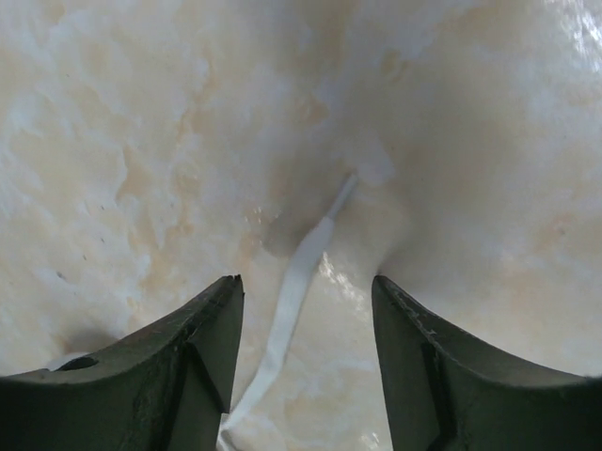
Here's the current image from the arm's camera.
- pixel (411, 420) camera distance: 3.6 in
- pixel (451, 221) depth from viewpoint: 5.1 in
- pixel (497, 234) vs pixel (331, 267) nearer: pixel (497, 234)
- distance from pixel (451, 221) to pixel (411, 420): 2.6 in
